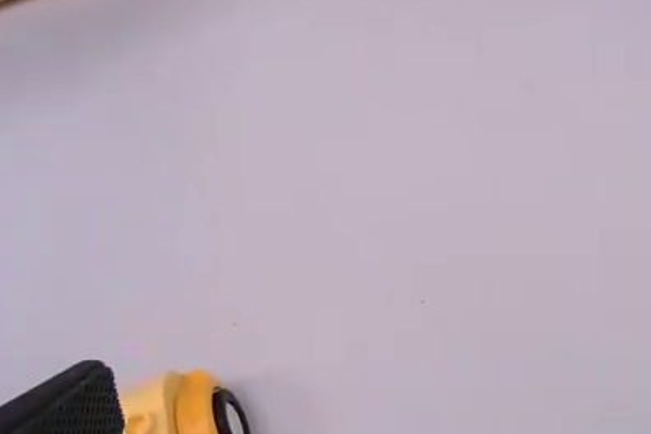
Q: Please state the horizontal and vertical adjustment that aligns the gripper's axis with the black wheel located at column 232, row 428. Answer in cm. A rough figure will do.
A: Left by 7 cm / down by 11 cm.
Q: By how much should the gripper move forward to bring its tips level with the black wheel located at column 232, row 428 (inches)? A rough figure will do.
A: Around 3 in.
